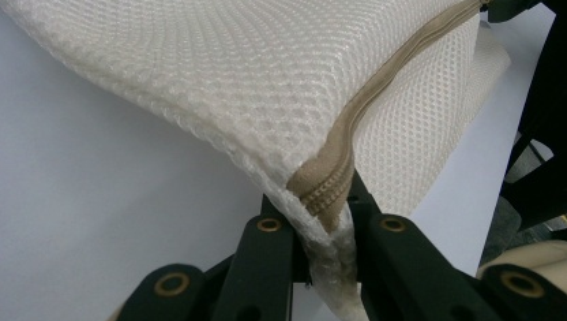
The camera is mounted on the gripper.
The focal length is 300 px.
Operator: Point (280, 247) and point (147, 252): distance? Report lengths in centimeters.
Robot: Best guess: 5.9 cm.
Operator: How far away from the viewer does point (49, 159) sit? Report lengths in centimeters.
Robot: That's 10.1 cm.
Operator: In this photo, does point (10, 183) lie less than 4 cm from the point the shot was taken from? Yes or no?
Robot: No.
Operator: How much distance separates the camera from point (96, 118)? Report lengths in centimeters.
Robot: 11.4 cm.
Operator: Which one is less deep in the scene, point (280, 247) or point (147, 252)?
Robot: The closer one is point (280, 247).
Operator: Looking at this photo, what's the depth of point (191, 247)? Report lengths in centimeters.
Robot: It's about 10.6 cm away.
